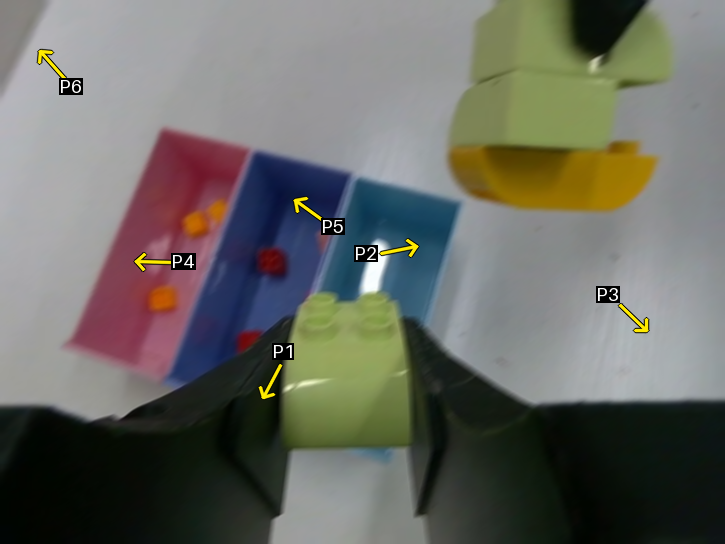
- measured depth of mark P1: 9.5 cm.
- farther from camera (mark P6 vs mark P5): Mark P6.
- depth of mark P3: 32.4 cm.
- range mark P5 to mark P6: 31.7 cm.
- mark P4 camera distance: 32.8 cm.
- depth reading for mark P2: 35.0 cm.
